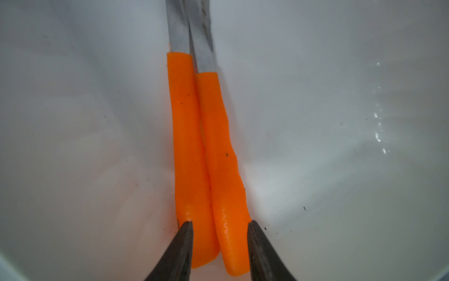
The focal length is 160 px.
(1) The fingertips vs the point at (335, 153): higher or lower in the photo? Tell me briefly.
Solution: The fingertips are lower in the photo.
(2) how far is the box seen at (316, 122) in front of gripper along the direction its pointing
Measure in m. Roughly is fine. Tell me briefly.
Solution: Close to 0.07 m.
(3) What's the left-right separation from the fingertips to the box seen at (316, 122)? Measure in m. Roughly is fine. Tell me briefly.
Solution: 0.08 m to the right.
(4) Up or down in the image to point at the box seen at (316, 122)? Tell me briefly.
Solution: Move up in the image.
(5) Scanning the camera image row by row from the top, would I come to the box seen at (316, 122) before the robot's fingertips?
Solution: Yes.
